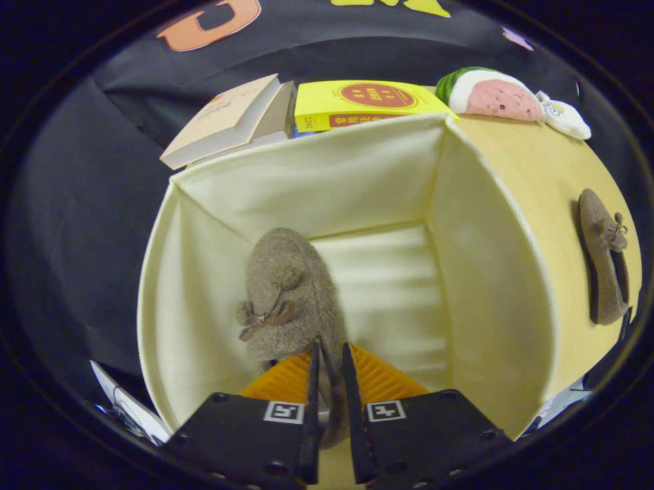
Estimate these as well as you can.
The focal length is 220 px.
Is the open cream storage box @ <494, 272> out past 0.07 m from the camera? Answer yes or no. yes
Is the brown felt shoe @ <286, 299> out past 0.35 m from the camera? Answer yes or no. no
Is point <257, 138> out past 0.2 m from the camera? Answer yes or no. yes
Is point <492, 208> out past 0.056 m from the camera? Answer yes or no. yes
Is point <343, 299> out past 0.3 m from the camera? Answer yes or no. no
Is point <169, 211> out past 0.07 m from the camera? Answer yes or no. yes
